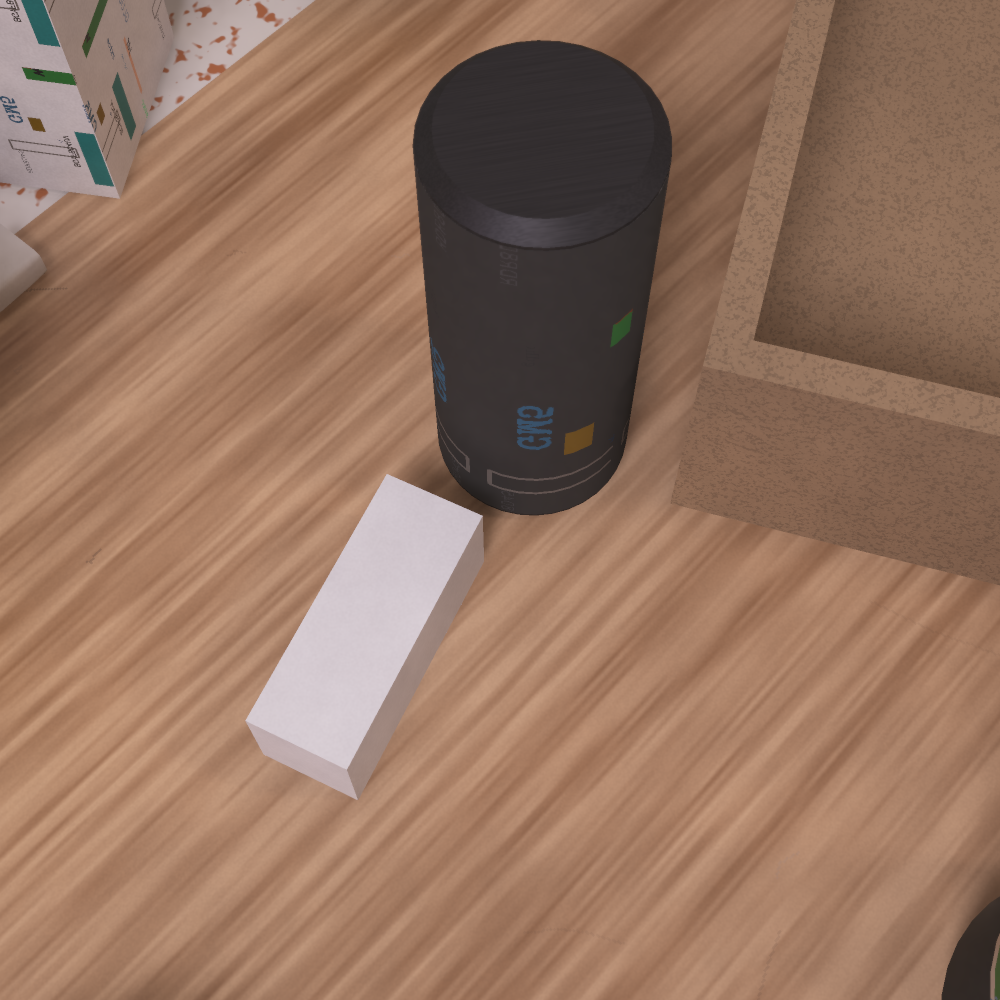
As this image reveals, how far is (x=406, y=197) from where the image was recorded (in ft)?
1.495

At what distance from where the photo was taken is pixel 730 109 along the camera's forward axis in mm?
470

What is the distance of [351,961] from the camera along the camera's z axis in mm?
359

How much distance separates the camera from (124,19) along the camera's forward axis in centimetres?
43.7

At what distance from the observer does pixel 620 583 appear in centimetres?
40.1

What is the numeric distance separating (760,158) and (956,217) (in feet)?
0.355

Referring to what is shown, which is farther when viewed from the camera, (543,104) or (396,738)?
(396,738)

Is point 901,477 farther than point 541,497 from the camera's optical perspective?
No

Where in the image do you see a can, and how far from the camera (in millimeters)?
(538, 265), 297 millimeters

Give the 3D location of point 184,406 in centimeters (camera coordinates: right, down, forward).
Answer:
(-9.0, -2.7, 42.5)

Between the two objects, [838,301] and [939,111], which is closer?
[838,301]

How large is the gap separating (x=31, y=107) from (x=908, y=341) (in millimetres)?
260

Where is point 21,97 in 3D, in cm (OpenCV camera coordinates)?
(-13.5, -11.3, 41.7)

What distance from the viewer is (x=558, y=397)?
0.346 meters

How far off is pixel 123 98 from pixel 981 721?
0.996 ft

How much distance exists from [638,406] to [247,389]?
4.43 inches

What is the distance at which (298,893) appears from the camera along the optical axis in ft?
1.200

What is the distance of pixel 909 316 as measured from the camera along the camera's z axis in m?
0.433
